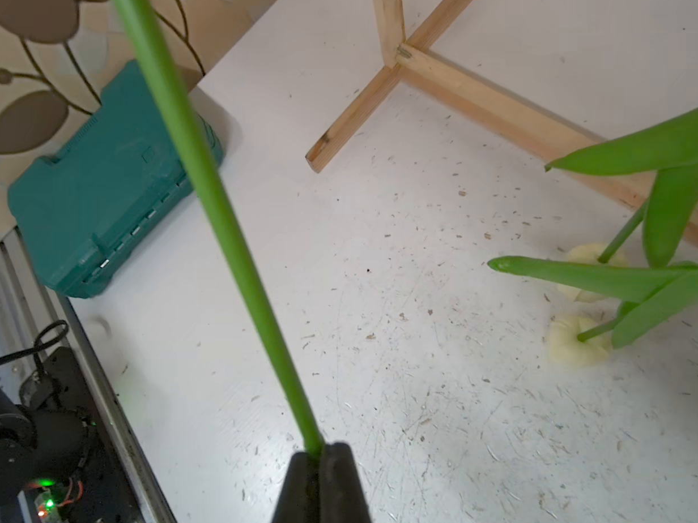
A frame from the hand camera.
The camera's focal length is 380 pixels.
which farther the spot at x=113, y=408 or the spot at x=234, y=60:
spot at x=234, y=60
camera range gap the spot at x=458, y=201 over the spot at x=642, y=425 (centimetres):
8.1
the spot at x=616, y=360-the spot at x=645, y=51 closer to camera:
spot at x=616, y=360
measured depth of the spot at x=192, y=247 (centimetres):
41.9
